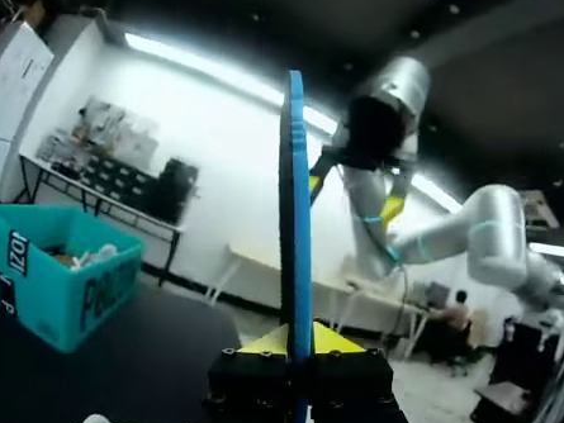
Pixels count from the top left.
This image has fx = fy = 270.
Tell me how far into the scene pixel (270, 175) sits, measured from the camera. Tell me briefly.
3.19 m.
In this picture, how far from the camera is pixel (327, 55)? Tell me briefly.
The camera is 2.79 m from pixel (327, 55).
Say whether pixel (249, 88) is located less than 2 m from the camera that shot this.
no
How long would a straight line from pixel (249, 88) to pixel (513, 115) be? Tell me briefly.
Approximately 3.07 m.
